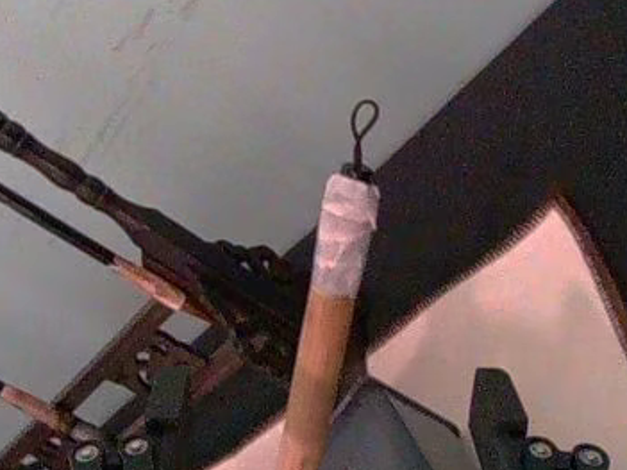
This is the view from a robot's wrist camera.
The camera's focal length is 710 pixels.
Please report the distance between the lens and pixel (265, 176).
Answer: 49.2 cm.
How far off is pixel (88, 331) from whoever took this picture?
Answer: 59.8 cm.
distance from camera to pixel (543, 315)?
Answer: 28.1 cm.
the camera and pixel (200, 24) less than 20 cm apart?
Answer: Nope.
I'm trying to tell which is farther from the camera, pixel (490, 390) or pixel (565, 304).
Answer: Pixel (565, 304).
